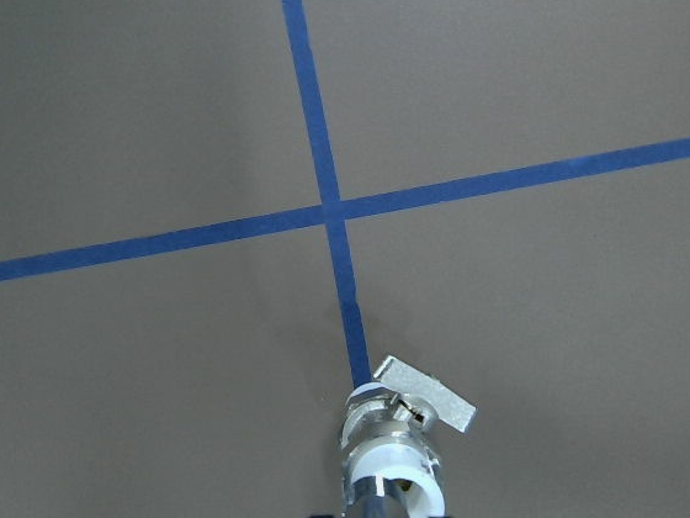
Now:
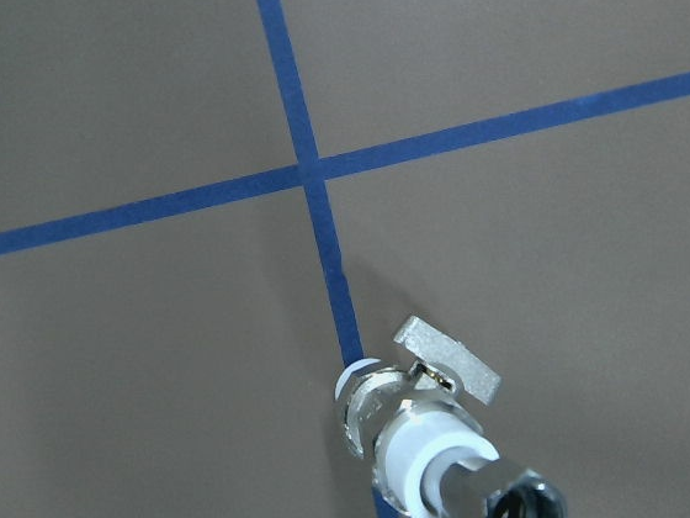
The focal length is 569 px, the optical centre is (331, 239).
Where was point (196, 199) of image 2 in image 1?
[229, 231]
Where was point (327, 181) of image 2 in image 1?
[346, 221]
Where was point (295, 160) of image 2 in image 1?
[319, 201]
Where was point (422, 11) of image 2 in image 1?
[437, 77]
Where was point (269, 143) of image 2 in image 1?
[296, 185]
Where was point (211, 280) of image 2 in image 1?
[238, 304]
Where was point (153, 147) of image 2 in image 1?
[192, 183]
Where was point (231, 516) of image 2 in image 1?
[244, 516]
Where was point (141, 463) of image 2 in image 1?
[165, 465]
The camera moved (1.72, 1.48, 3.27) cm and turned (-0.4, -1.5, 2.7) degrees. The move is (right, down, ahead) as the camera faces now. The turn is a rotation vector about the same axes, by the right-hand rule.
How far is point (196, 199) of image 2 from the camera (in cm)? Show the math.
In image 1: (229, 231)
Lens distortion: small
With the camera's turn undone = (229, 231) rotated by (0.4, 1.5, -2.7) degrees = (244, 232)
Disparity in x = 244 - 196 = 48 px
Pixels from centre = 244 - 331 = -87 px
Depth = (focal length * move right - pixels from centre * move ahead) / disparity = (569 * 1.72 - (-87) * 3.27) / 48 = (978.68 - (-284.49)) / 48 = 1263.17 / 48 = 26.3 cm
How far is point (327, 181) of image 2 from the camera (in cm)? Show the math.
In image 1: (346, 221)
Lens distortion: small
With the camera's turn undone = (346, 221) rotated by (0.4, 1.5, -2.7) degrees = (360, 216)
Disparity in y = 216 - 181 = 35 px
Pixels from centre = 216 - 239 = -23 px
Depth = (focal length * move down - pixels from centre * move ahead) / disparity = (569 * 1.48 - (-23) * 3.27) / 35 = (842.12 - (-75.21)) / 35 = 917.33 / 35 = 26.2 cm
